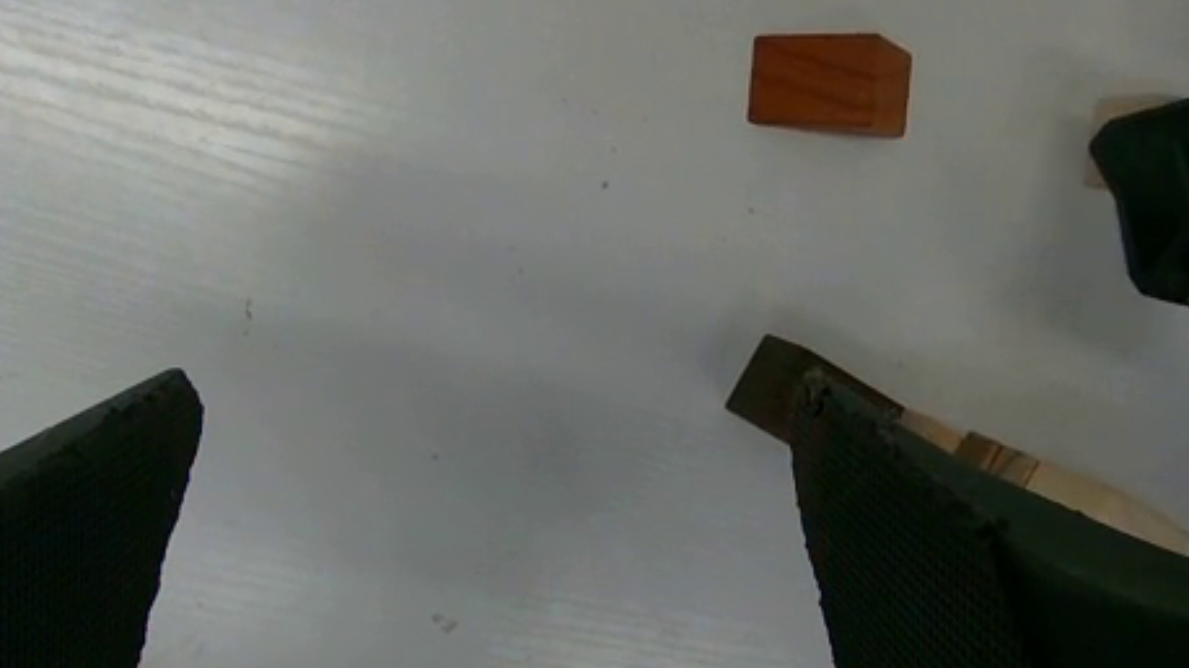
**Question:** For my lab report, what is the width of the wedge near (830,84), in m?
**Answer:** 0.031 meters

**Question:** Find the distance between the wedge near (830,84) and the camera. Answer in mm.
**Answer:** 327 millimeters

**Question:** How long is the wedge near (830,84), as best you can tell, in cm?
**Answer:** 5.2 centimeters

